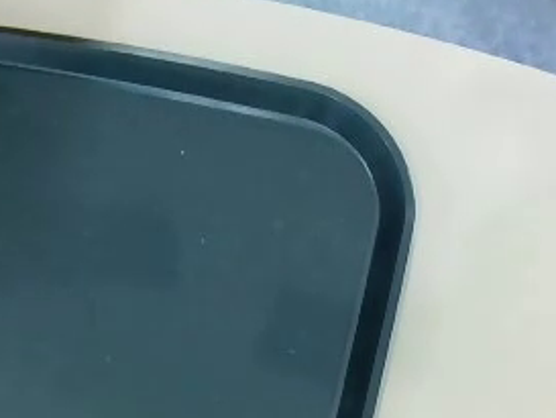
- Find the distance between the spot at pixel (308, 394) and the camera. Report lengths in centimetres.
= 31.1
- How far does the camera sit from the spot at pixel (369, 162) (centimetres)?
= 34.1
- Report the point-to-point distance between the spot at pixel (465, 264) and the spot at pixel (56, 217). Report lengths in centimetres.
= 19.1
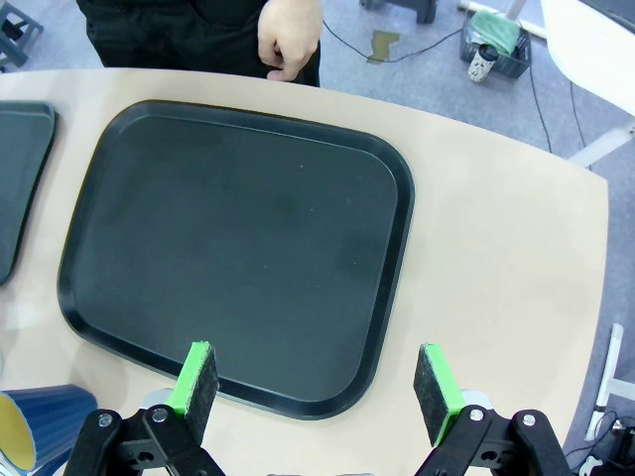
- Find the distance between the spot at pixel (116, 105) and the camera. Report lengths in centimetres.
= 36.6
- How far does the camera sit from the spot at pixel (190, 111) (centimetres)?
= 34.7
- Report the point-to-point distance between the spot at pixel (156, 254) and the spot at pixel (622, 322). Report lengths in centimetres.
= 167.4
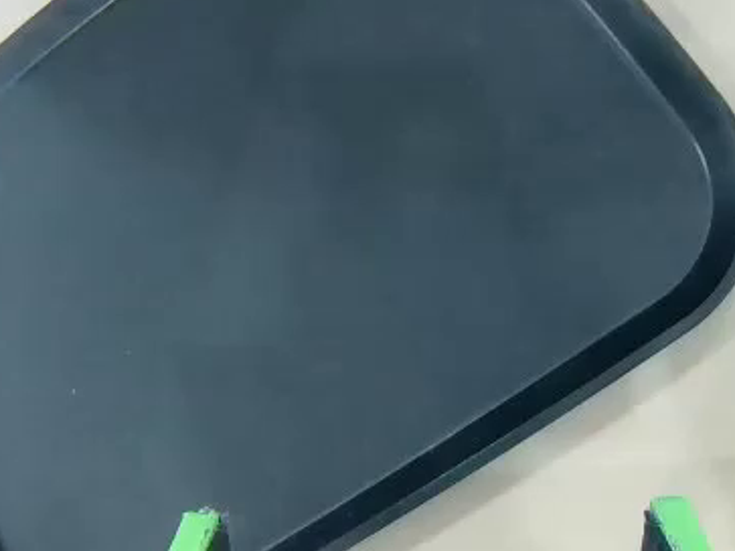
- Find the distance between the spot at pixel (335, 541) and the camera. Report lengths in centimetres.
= 23.1
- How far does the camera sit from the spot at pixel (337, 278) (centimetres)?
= 26.2
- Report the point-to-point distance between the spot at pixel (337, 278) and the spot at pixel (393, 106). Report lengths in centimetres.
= 6.8
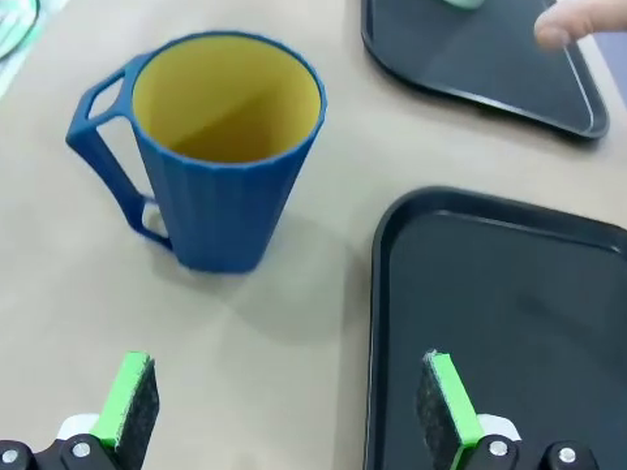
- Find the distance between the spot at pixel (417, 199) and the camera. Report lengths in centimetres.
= 30.1
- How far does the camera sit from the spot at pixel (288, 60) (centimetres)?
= 19.5
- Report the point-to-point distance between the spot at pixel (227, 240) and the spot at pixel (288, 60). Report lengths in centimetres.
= 8.7
